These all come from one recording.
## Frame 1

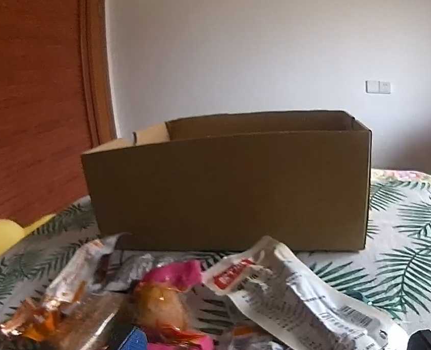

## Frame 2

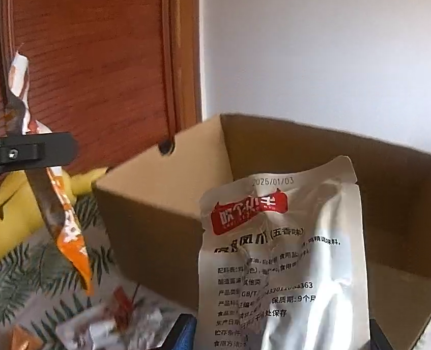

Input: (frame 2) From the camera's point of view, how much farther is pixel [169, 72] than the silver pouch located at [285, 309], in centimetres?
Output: 124.2 cm.
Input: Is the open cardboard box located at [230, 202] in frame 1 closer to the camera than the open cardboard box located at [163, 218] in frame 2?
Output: No.
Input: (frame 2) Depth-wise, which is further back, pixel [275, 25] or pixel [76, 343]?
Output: Pixel [275, 25].
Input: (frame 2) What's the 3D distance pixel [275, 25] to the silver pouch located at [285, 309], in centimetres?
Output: 217.6 cm.
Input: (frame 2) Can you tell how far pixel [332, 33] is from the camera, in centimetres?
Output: 177.0 cm.
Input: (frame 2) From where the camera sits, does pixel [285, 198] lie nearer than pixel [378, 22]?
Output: Yes.
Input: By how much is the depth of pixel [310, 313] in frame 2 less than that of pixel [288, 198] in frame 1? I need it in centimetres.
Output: 20.1 cm.
